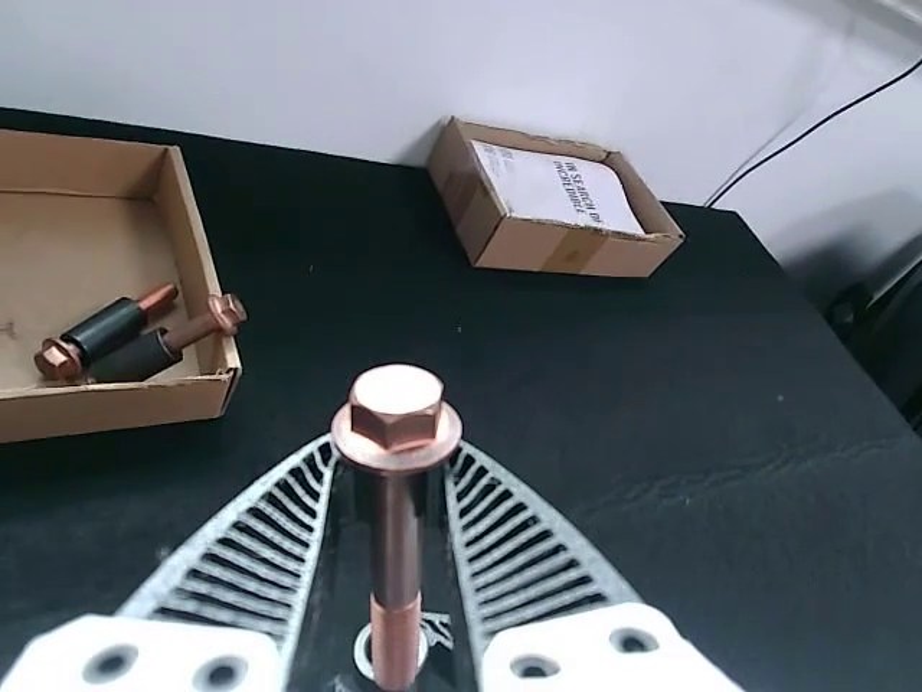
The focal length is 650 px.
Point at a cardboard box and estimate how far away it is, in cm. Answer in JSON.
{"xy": [500, 241], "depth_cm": 44.6}
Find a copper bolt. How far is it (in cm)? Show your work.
Position in the image: (225, 313)
Edges: (178, 352), (238, 301)
Apparent span = √((238 - 178)² + (352 - 301)²) = 79 px
Real span ≈ 3.5 cm
Distance from the camera = focal length × real span / apparent span = 650 × 3.5 / 79 = 28.8 cm
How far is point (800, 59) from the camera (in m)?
0.584
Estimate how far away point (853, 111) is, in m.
0.676
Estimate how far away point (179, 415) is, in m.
0.285
